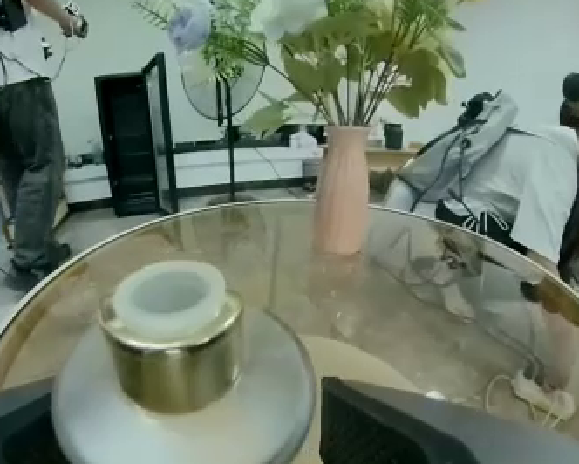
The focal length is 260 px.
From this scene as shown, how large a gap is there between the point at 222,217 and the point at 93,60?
237.6cm

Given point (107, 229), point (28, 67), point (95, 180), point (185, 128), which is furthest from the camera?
point (185, 128)

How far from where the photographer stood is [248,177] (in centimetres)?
242.9

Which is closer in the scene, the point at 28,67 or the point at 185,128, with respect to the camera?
the point at 28,67

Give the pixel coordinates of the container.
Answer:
(183, 400)

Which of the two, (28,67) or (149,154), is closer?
(28,67)

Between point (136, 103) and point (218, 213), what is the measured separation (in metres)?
1.736

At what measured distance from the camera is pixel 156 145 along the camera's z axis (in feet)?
5.072

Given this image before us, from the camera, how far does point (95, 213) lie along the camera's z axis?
5.688 feet

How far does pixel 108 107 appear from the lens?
148.2 cm

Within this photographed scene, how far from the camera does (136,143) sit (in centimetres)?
165.9

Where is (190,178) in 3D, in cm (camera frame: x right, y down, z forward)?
(-83.3, -47.9, 216.6)

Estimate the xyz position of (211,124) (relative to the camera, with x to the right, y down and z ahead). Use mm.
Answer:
(-673, -1015, 2309)

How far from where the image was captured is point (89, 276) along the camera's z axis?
23.3 cm

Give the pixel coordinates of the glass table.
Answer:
[478,262]

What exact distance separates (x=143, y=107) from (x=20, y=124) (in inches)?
44.43

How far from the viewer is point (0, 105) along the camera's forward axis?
0.525 metres

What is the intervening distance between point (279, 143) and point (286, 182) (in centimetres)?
46.7

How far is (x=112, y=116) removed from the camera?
1518 millimetres
